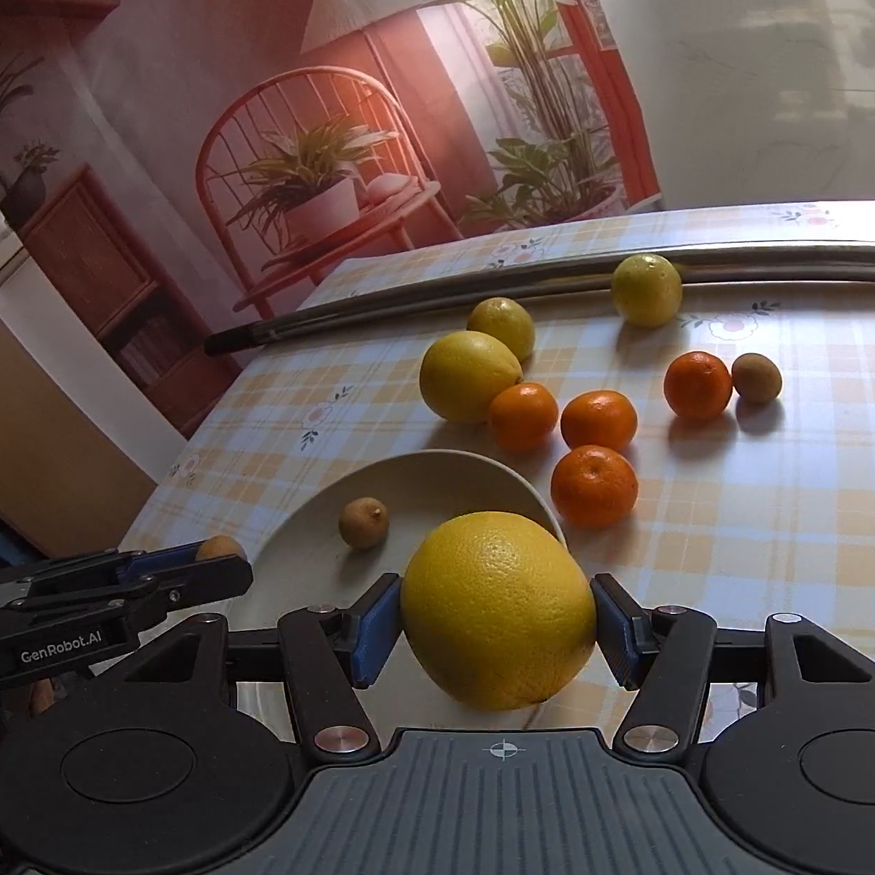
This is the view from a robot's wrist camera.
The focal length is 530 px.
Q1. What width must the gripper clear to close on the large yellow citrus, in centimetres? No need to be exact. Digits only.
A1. 4

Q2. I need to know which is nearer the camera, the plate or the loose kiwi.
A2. loose kiwi

